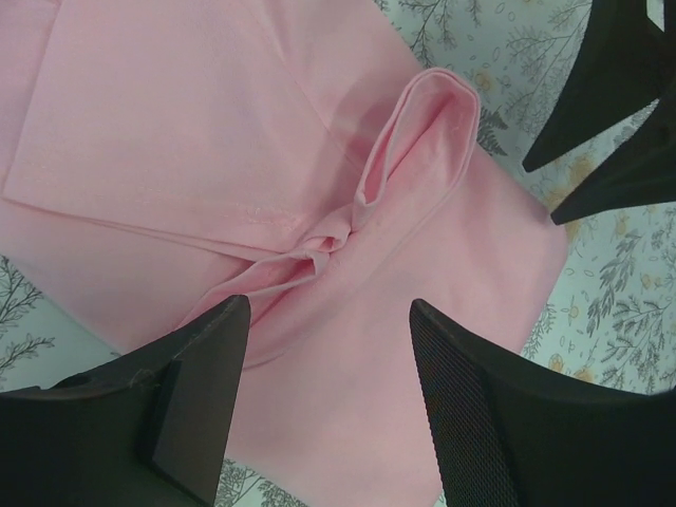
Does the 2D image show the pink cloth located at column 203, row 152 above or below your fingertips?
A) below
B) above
B
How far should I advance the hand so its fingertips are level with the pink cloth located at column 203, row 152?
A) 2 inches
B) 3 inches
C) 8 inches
B
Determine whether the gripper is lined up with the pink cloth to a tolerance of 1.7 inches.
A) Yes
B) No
B
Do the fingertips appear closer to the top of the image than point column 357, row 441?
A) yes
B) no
A
